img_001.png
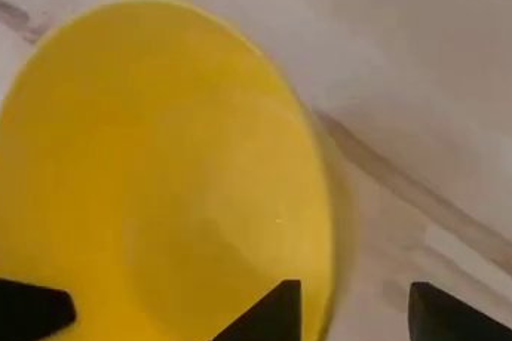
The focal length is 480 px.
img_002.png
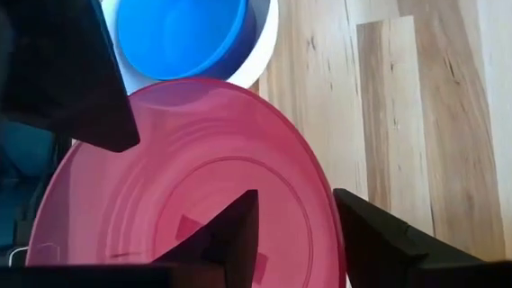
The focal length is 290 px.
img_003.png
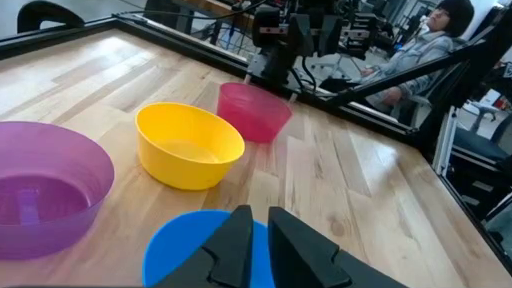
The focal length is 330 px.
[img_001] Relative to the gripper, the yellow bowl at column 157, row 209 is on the left.
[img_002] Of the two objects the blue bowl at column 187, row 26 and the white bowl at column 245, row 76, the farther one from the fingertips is the blue bowl.
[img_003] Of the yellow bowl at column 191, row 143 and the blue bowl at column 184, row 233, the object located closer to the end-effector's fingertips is the blue bowl.
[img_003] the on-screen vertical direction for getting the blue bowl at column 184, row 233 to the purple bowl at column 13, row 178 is up
